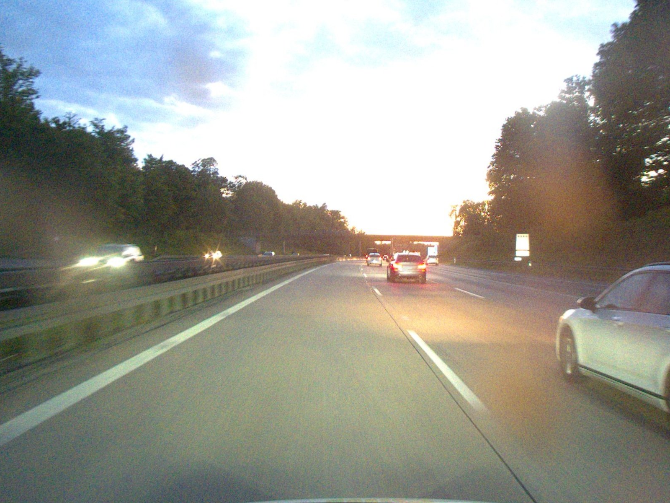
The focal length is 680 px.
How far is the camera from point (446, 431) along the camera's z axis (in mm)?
5666

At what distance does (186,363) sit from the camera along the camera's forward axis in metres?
8.96

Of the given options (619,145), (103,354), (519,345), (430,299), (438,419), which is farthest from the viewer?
(619,145)

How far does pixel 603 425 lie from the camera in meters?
6.08

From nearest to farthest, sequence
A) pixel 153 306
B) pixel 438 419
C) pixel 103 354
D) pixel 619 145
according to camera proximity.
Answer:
1. pixel 438 419
2. pixel 103 354
3. pixel 153 306
4. pixel 619 145

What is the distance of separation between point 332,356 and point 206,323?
465 centimetres

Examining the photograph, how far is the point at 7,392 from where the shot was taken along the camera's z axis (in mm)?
7124

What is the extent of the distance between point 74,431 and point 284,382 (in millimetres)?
2742

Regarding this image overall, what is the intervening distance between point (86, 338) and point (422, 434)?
7583 millimetres

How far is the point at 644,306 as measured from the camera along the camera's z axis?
5.98 m

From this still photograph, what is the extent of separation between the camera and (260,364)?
29.6 feet

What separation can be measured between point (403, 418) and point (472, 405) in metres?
0.97

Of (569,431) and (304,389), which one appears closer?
(569,431)

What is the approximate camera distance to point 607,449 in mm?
5304

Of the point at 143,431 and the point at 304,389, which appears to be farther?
the point at 304,389

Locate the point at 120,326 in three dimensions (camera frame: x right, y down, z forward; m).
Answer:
(-4.29, 1.43, 13.59)

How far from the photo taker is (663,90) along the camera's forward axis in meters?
51.6

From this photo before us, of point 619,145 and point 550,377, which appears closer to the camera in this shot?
point 550,377

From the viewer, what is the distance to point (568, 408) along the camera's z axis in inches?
261

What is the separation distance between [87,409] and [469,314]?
38.4ft

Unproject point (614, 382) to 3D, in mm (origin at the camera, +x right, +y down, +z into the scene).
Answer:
(2850, 1273, 6869)

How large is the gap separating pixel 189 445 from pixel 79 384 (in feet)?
9.22

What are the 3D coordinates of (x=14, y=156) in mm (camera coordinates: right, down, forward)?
(-35993, -10124, 76455)
